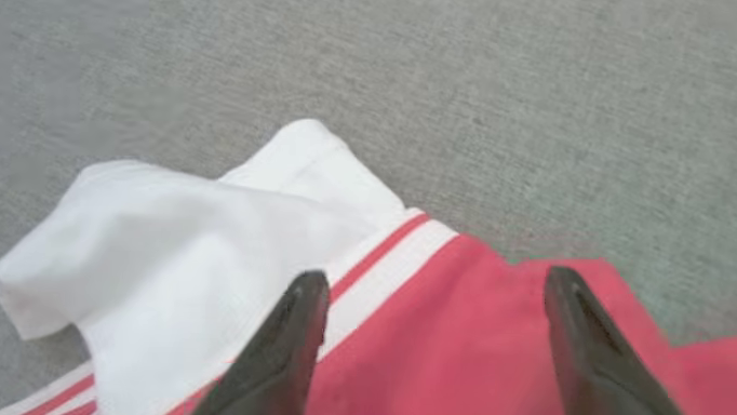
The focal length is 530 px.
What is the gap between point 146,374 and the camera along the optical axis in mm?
135

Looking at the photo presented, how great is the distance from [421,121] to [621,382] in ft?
0.372

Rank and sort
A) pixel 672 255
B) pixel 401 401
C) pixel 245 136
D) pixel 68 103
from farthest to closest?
1. pixel 68 103
2. pixel 245 136
3. pixel 672 255
4. pixel 401 401

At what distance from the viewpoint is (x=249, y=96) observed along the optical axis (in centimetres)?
18.8

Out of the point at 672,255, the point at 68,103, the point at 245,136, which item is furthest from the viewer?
the point at 68,103

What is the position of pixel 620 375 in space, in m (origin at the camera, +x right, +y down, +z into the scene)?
(0.037, 0.025, 0.074)

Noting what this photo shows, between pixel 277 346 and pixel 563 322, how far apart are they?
4.8 centimetres

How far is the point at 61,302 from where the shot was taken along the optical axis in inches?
5.92

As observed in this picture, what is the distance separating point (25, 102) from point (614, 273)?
212mm

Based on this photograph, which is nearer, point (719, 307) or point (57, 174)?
point (719, 307)

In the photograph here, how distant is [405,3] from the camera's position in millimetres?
192

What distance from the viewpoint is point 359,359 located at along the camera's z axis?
0.126 meters

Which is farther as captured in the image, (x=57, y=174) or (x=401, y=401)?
(x=57, y=174)

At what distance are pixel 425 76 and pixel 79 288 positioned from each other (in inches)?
4.70

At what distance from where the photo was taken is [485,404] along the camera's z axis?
0.114 metres

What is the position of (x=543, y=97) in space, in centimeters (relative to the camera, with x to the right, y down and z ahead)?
(5.5, -3.5, 16.7)

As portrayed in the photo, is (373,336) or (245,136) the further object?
(245,136)

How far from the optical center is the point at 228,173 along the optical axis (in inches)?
6.87

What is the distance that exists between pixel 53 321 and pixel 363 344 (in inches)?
3.72

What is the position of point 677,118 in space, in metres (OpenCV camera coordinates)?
(0.094, -0.028, 0.155)

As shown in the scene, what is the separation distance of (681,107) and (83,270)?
0.586 ft

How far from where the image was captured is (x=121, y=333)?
143 mm

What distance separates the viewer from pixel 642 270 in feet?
0.457
